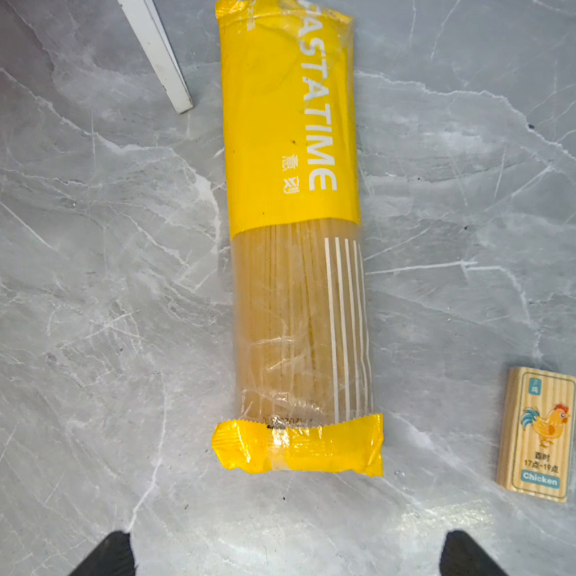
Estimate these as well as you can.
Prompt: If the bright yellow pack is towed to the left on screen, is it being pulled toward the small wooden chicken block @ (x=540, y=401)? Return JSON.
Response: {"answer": "no"}

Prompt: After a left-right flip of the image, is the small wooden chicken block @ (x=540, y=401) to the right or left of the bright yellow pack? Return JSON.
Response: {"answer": "left"}

